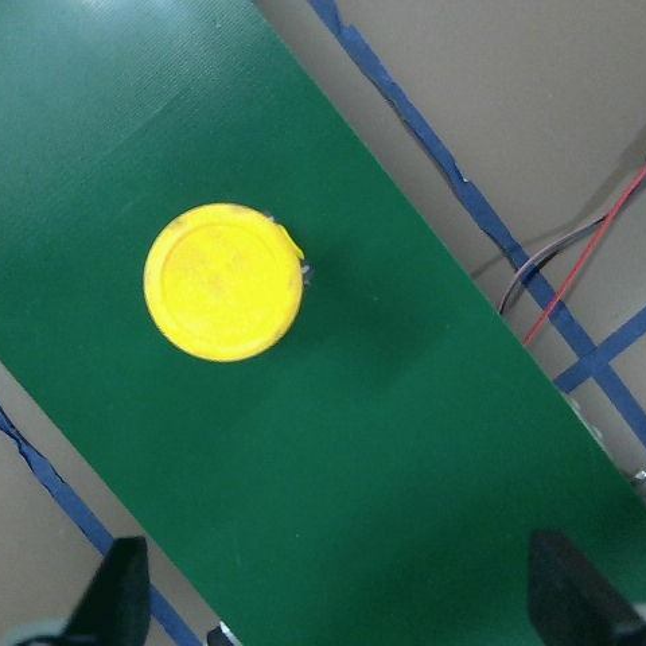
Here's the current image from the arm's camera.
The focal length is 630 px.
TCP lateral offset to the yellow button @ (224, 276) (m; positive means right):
-0.03
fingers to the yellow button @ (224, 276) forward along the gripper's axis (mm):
21
